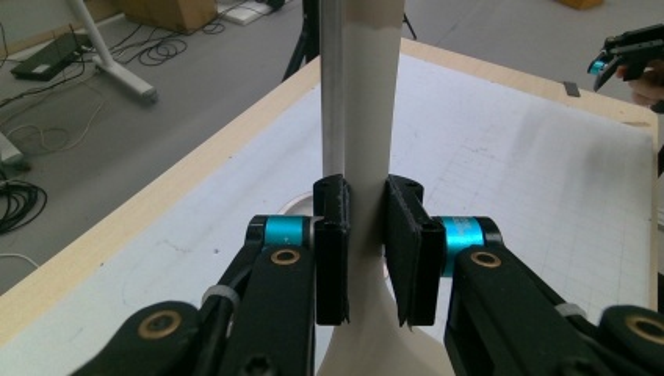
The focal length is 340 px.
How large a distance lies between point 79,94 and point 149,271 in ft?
5.551

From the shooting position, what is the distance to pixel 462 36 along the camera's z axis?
205.7cm

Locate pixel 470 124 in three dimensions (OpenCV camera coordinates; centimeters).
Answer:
(22.1, -9.8, 53.3)

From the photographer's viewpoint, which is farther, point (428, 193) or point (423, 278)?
point (428, 193)

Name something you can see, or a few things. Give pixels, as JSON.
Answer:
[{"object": "pale spatula handle", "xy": [368, 118]}]

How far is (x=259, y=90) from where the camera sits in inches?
64.88

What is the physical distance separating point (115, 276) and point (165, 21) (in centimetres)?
211.9

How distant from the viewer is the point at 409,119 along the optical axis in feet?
1.760

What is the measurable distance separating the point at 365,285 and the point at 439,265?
0.035 meters

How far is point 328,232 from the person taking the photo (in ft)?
0.248

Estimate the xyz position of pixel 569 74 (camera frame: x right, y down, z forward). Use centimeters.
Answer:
(125.7, -59.2, 177.0)

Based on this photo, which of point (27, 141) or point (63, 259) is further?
point (27, 141)

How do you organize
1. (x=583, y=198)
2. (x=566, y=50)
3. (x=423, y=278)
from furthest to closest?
1. (x=566, y=50)
2. (x=583, y=198)
3. (x=423, y=278)

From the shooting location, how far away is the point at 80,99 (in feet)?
5.202

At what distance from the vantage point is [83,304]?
1.104ft

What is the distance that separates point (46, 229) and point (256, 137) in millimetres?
1053

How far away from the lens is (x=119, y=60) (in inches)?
71.66

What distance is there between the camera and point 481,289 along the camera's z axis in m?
0.061
